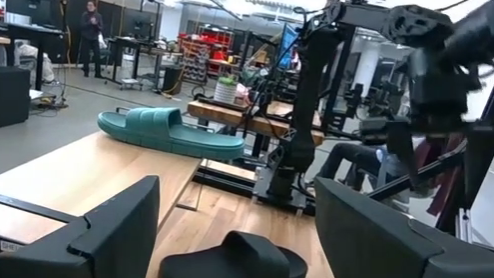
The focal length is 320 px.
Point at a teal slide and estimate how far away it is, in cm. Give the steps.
Pixel: (152, 128)
Edges: (99, 115), (244, 144)
Size in the image = sqrt((244 - 99)^2 + (144 - 115)^2) = 148 px
Real size: about 26.3 cm
Distance from the camera = focal length * real size / size in the image = 320 * 26.3 / 148 = 56.9 cm
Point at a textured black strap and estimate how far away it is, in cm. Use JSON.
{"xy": [257, 254], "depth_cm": 47.7}
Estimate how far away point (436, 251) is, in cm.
6.1
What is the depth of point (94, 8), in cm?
483.2
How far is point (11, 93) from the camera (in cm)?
315.2
